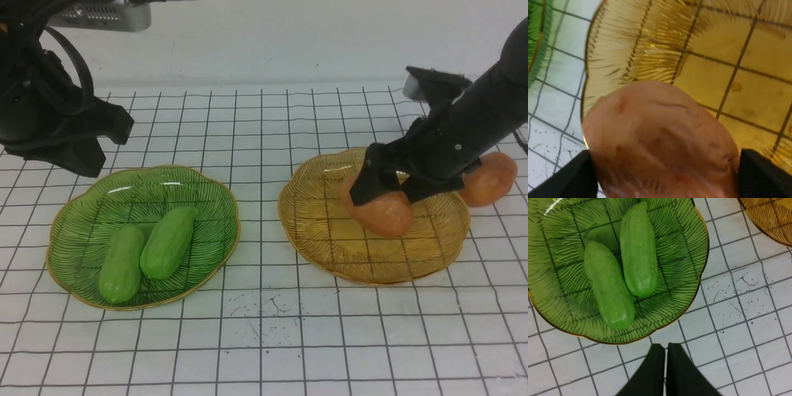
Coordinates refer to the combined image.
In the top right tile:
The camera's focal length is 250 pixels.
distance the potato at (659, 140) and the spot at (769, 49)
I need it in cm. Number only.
14
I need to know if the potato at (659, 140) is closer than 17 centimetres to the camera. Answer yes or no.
Yes
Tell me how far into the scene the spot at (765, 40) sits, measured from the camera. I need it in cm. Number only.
19
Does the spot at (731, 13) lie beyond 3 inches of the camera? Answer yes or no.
Yes
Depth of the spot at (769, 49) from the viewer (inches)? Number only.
8
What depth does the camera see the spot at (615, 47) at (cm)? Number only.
23
